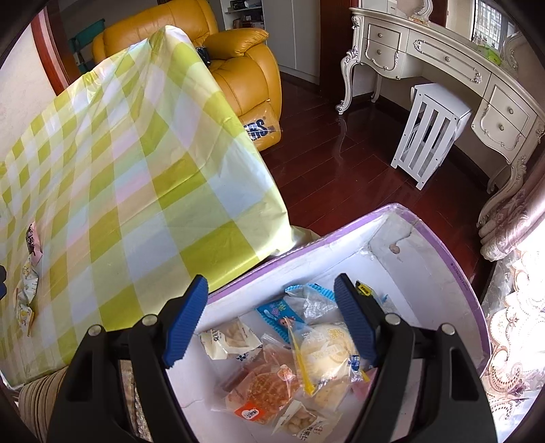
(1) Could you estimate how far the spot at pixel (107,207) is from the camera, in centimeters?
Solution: Its depth is about 20.8 centimeters.
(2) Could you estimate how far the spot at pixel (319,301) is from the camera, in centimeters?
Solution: Its depth is about 23.5 centimeters.
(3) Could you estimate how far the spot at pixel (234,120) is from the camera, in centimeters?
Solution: Its depth is about 17.9 centimeters.
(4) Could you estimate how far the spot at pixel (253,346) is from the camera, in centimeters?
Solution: Its depth is about 21.3 centimeters.
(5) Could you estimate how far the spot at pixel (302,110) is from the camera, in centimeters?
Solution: Its depth is about 133.2 centimeters.
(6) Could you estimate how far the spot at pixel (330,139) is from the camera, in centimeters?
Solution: Its depth is about 114.1 centimeters.
